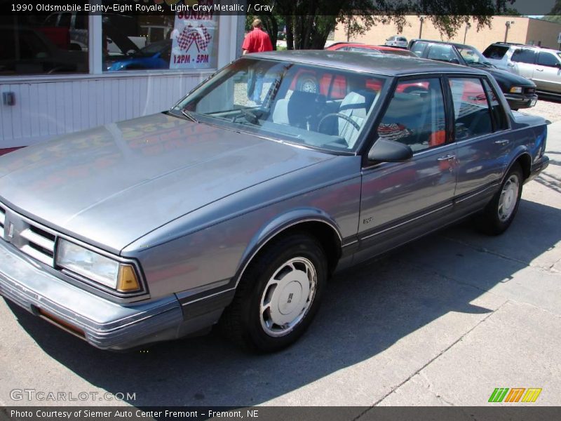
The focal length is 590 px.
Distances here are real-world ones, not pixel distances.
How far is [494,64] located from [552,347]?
1711 centimetres

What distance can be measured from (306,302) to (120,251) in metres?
1.32

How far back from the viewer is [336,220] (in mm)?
3643

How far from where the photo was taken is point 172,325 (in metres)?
2.86

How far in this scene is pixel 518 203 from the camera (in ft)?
20.1

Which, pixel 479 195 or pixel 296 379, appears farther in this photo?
pixel 479 195

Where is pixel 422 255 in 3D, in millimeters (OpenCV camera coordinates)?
(1272, 399, 5324)

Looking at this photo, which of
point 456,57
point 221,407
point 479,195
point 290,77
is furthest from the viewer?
point 456,57

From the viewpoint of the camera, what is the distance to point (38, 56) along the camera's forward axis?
6.95m

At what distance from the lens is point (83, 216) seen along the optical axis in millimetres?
2889

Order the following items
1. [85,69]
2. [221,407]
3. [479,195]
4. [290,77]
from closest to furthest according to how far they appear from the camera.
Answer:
[221,407] → [290,77] → [479,195] → [85,69]

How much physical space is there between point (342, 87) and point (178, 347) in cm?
207

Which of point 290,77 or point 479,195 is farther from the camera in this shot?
point 479,195

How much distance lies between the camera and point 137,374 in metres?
3.23

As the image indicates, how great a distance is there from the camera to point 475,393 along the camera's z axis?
10.9 ft

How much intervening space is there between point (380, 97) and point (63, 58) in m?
4.68

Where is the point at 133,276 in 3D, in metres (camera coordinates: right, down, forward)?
(-0.67, 0.30, 2.72)

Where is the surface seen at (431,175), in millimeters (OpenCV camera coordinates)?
(1118, -257, 4395)

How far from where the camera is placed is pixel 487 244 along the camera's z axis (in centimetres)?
572

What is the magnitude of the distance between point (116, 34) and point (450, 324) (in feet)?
19.1

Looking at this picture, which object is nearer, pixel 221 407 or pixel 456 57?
pixel 221 407

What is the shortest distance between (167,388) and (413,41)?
1662cm

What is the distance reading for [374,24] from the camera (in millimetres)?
19062
